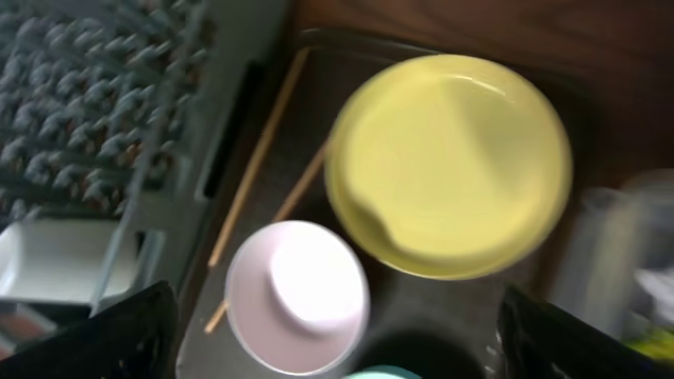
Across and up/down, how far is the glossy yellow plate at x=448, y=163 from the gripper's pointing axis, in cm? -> Right: 9.7cm, then down: 3.2cm.
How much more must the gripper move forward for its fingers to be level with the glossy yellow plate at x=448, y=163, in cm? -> ~20.7cm.
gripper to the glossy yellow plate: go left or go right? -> Right.
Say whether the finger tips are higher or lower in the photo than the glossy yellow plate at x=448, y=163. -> Lower.
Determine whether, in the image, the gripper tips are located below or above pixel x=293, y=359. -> Above.
